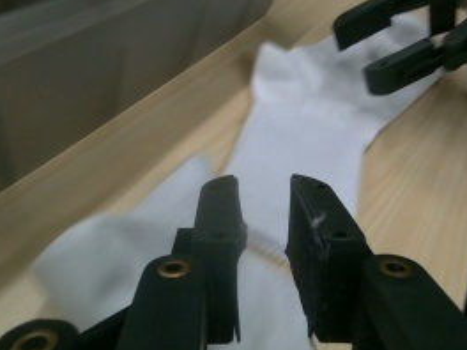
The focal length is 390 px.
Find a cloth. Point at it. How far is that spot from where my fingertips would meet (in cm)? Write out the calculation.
Where the fingertips would meet: pixel (259, 209), depth ~ 11.4 cm
Cloth: pixel (315, 121), depth ~ 23.3 cm
Forward = object depth - fingertip depth = 23.3 - 11.4 = 11.9 cm
Right of the fingertips ~ 4.4 cm
Down from the fingertips ~ -4.6 cm
Total distance = sqrt(forward**2 + right**2 + down**2) = sqrt(11.9**2 + 4.4**2 + (-4.6)**2) = 13.5 cm
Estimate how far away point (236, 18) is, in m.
0.241
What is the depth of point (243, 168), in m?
0.203
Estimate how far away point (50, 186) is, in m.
0.165
